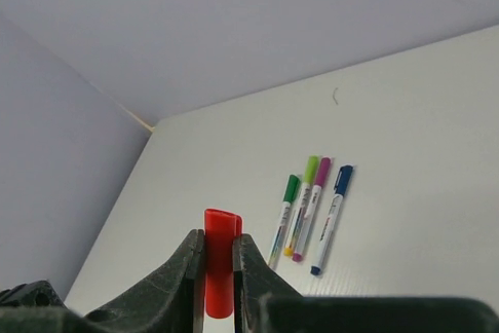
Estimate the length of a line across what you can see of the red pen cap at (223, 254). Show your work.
Actual size ≈ 4.1 cm
Opposite edges: (223, 211), (223, 318)
Size in pixels = 318 - 211 = 107 px
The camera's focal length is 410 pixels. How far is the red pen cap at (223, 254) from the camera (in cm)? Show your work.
Depth = focal length × actual size / size in pixels = 410 × 4.1 / 107 = 15.7 cm
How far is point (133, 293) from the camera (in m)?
0.088
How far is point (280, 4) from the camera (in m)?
0.542
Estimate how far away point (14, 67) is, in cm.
77.0
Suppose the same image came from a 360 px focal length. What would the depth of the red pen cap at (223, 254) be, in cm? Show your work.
Depth = focal length × actual size / size in pixels = 360 × 4.1 / 107 = 13.8 cm
